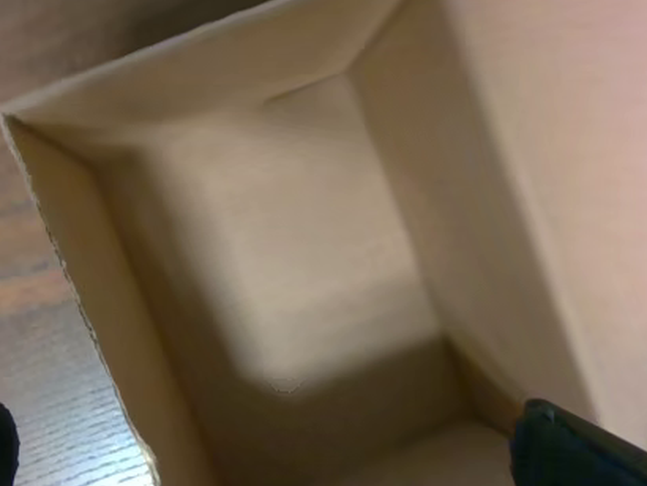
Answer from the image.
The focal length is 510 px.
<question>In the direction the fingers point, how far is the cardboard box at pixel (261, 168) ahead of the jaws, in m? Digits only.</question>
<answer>0.172</answer>
